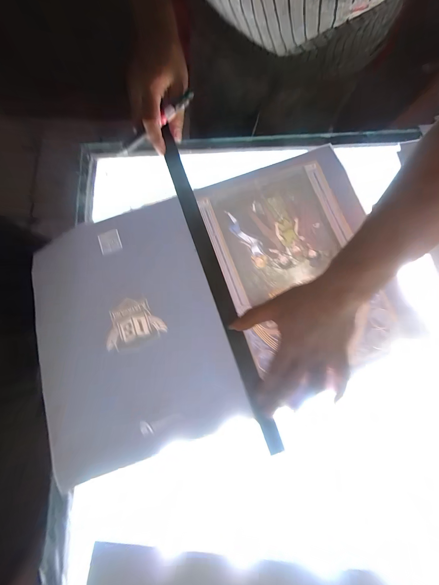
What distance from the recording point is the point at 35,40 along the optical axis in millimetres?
911

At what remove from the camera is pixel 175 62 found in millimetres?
302

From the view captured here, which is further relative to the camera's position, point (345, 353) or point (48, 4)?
point (48, 4)

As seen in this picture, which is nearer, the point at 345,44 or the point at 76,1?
the point at 345,44

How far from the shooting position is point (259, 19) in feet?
0.74

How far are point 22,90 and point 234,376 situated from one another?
1.34 m

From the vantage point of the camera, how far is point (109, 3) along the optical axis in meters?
1.00

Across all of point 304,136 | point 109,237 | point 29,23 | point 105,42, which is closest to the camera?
point 109,237

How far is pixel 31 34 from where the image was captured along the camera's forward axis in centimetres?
89.7

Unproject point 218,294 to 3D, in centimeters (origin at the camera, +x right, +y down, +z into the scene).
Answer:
(-0.1, 0.3, 30.6)

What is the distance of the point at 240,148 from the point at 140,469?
505 mm

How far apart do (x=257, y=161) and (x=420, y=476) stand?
581 mm

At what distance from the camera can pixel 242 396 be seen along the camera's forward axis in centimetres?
28.0

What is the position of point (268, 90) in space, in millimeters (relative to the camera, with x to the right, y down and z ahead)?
(93, -386, 439)

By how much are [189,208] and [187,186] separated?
0.03m

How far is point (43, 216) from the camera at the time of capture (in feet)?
3.21

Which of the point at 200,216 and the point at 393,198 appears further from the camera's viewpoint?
the point at 200,216

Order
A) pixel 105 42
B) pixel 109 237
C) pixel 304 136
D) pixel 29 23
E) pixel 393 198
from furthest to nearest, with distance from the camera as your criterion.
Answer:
1. pixel 105 42
2. pixel 29 23
3. pixel 304 136
4. pixel 109 237
5. pixel 393 198

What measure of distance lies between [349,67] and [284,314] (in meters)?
0.45

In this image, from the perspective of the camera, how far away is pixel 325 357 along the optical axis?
10.36 inches

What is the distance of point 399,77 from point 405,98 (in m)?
0.07

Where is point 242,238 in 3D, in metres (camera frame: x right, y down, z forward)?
(0.033, -0.076, 0.320)

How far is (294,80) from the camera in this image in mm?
405
